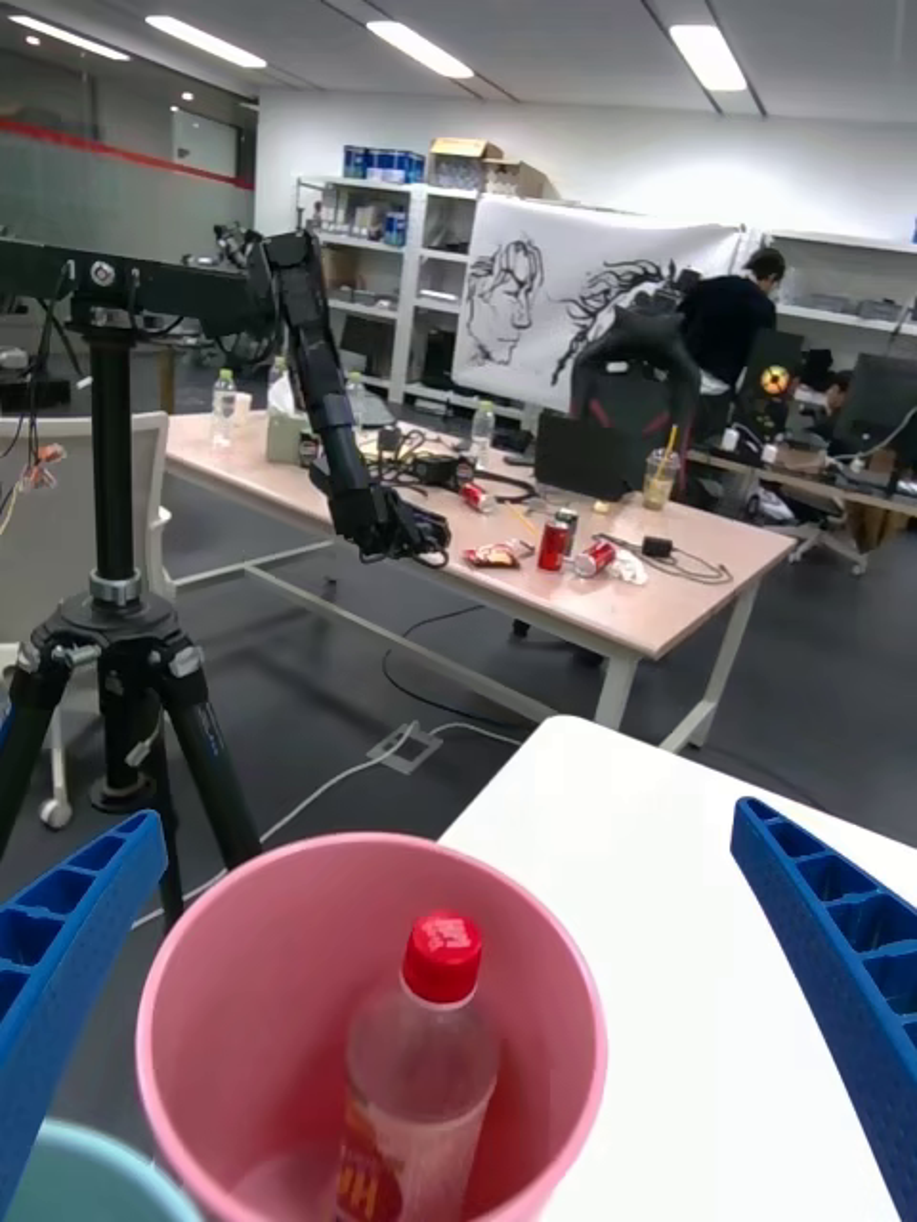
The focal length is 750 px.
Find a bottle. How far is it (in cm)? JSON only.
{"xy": [405, 1098], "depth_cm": 28.8}
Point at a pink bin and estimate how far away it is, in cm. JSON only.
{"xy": [201, 993], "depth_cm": 28.8}
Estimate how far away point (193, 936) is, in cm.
28.5
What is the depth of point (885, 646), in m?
3.44
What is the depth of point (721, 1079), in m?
0.49
